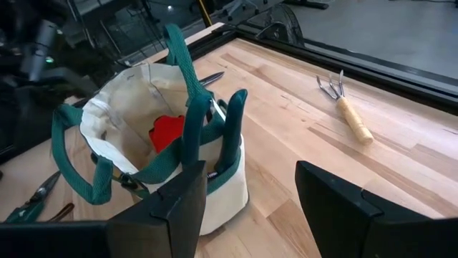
the wooden handle at x=365, y=136 camera range	287 millimetres
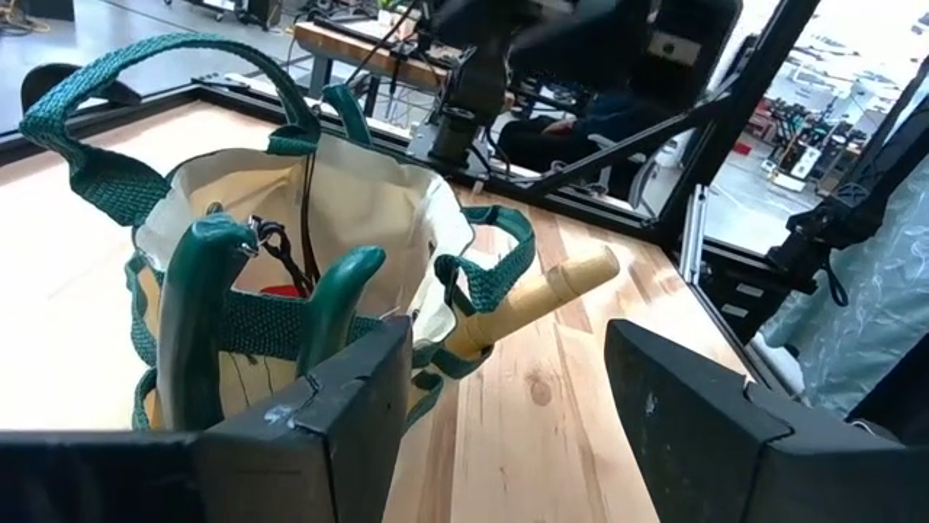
the bag at x=350, y=212 camera range	290 millimetres
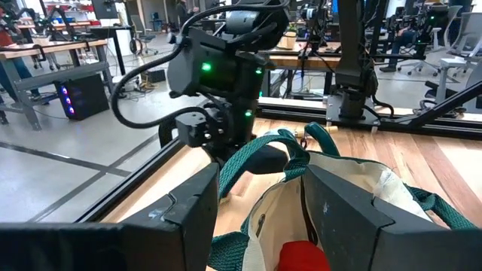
the red glove at x=302, y=257 camera range	251 millimetres
